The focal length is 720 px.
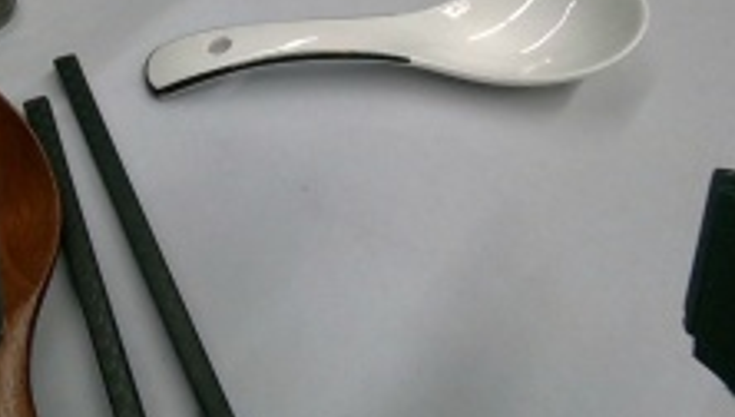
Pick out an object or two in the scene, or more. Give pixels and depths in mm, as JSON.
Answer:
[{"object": "white spoon", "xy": [438, 28], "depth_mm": 199}, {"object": "black chopsticks", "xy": [163, 296], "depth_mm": 146}]

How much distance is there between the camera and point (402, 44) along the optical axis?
0.191 metres

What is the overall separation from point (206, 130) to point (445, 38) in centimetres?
7.0

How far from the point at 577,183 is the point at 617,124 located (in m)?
0.028

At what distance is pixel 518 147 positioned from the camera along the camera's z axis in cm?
19.4

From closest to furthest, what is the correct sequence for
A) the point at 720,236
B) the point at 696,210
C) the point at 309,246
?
the point at 720,236 → the point at 309,246 → the point at 696,210

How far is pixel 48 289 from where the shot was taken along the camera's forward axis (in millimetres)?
145

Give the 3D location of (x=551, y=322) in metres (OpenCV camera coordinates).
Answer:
(0.039, 0.024, 0.165)

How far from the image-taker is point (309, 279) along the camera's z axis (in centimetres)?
15.9

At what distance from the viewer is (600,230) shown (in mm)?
183

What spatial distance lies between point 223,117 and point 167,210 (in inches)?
1.26

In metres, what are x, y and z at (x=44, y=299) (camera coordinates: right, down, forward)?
(-0.067, 0.019, 0.143)

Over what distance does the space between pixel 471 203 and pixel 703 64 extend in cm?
10.0

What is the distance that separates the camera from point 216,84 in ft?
0.614

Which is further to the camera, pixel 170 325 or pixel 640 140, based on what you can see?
pixel 640 140

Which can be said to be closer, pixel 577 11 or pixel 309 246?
pixel 309 246

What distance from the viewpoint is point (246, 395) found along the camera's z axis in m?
0.141

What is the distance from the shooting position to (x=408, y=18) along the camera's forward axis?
0.649ft
